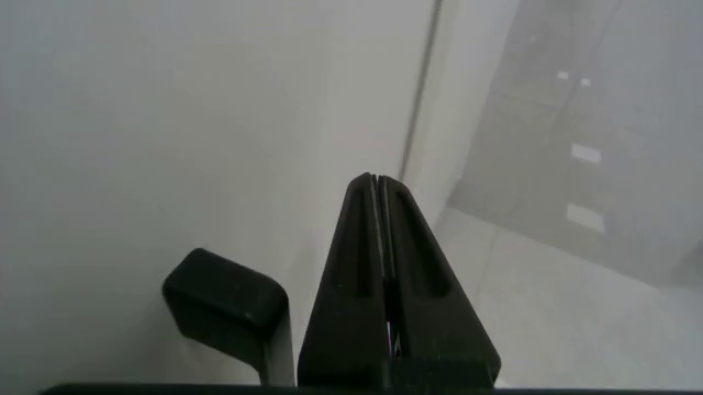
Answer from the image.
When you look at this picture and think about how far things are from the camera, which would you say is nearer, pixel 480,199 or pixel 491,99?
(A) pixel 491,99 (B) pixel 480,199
(A)

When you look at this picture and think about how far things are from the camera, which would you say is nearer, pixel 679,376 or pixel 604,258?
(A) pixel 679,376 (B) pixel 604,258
(A)

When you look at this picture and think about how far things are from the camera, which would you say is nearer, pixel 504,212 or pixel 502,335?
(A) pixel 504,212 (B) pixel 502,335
(B)

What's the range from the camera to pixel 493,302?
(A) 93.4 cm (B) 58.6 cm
(A)

